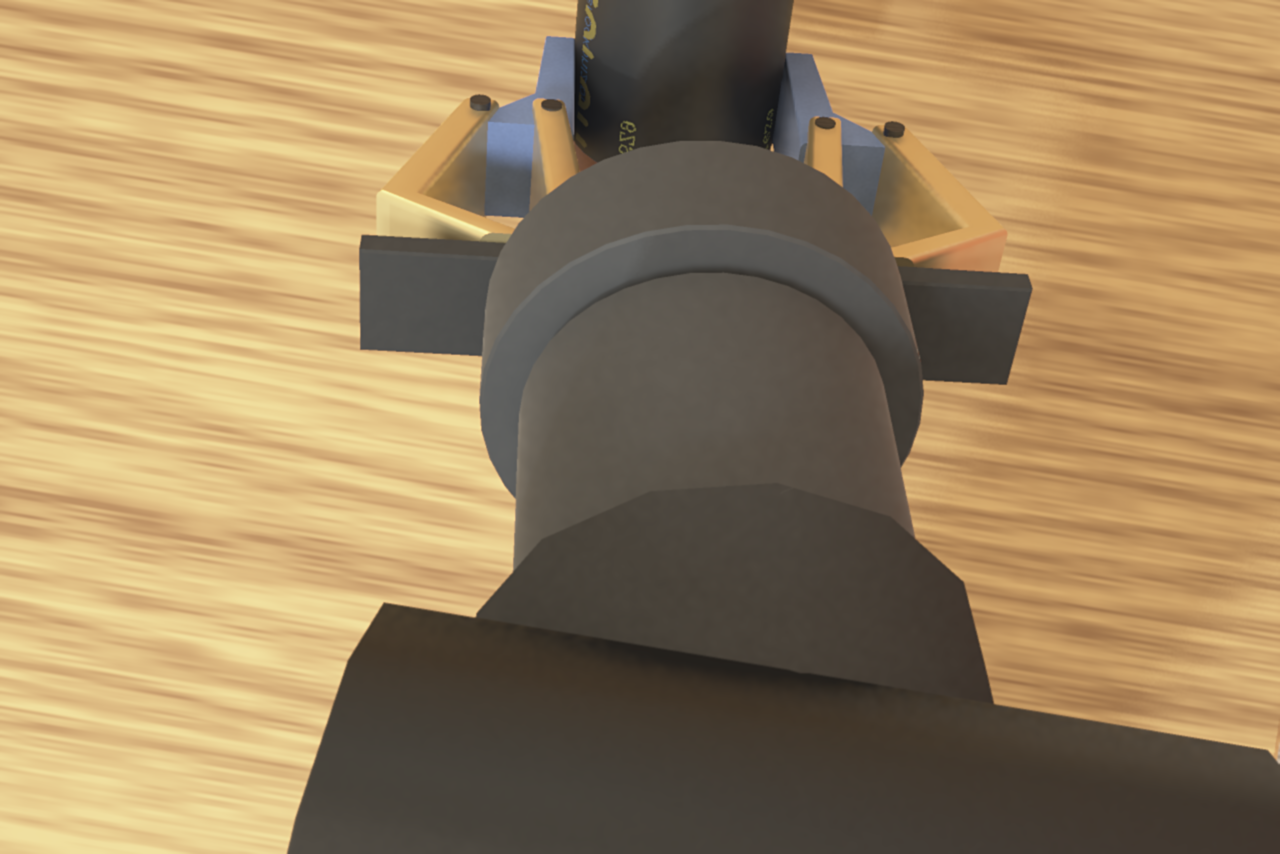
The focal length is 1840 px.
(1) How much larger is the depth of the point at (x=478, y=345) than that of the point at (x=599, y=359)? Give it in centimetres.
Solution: 5.8 cm.
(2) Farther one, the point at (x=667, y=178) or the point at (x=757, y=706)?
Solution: The point at (x=667, y=178).
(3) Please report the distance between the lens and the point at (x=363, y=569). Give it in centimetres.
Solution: 59.8 cm.
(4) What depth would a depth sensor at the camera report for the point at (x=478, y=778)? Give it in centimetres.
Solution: 19.8 cm.
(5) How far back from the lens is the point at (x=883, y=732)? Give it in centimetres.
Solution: 21.5 cm.
